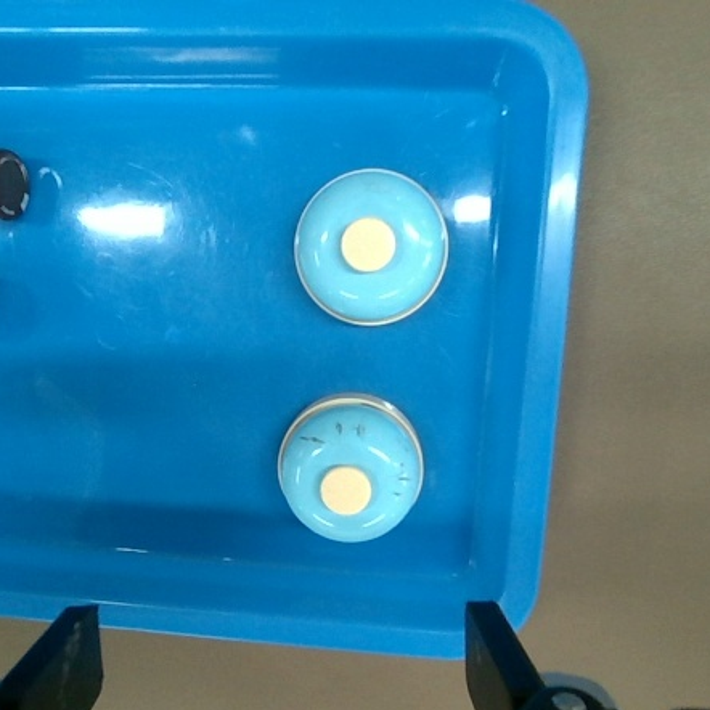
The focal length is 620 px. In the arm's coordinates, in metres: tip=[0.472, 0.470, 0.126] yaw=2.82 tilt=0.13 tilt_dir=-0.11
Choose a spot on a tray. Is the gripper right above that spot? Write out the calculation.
Tray: at (82, 453)
Where the gripper would land: (322, 507)
Offset right in the image ~ -0.123 m
Offset up in the image ~ 0.009 m
Image right, in the arm's axes = (cos(yaw), sin(yaw)) = (cos(2.82), sin(2.82)) = (-0.949, 0.316)
Image up, in the arm's axes = (-sin(yaw), cos(yaw)) = (-0.316, -0.949)
Move = offset right * image right + offset up * image up = -0.123 * (-0.949, 0.316) + 0.009 * (-0.316, -0.949) = (0.114, -0.047) m
New position = tip + move = (0.472, 0.470) + (0.114, -0.047) = (0.586, 0.423) m
Length of the move = sqrt(0.114**2 + (-0.047)**2) = 0.123 m
Lined up (within 0.02 m)? 0.123 >= 0.02, so no
